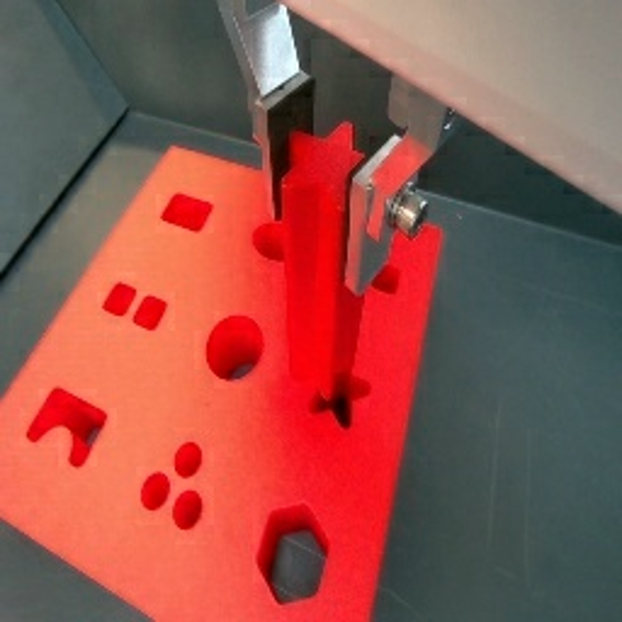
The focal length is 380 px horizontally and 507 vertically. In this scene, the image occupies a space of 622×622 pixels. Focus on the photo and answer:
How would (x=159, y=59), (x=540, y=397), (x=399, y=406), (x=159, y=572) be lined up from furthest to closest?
(x=159, y=59), (x=540, y=397), (x=399, y=406), (x=159, y=572)

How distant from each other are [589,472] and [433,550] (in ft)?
0.368

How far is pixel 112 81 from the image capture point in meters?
0.421

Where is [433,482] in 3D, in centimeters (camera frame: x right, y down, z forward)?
(8.4, 8.4, 24.5)

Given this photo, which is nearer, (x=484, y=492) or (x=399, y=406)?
(x=399, y=406)

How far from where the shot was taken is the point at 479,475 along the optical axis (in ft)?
0.807

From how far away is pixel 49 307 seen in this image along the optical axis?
1.038 feet

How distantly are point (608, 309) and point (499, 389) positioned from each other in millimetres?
112

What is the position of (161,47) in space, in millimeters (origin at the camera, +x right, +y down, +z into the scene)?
(-140, -194, 369)

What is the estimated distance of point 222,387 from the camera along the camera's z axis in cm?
22.4

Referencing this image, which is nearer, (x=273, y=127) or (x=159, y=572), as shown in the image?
(x=273, y=127)

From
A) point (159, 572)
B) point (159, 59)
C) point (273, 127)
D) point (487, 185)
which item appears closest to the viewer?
point (273, 127)

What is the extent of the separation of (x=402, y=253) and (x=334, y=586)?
163 mm

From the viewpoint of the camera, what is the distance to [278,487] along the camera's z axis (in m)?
0.199

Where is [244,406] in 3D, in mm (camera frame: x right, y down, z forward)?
(-34, 42, 219)

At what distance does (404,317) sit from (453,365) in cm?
6.7

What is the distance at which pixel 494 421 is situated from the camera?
26.1 centimetres

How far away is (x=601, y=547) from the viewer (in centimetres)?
22.5

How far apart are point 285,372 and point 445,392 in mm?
122

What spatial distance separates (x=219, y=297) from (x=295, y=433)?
8.8 cm

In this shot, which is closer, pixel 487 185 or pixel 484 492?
pixel 484 492

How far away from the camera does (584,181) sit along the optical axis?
0.062m

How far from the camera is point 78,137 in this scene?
0.392 metres
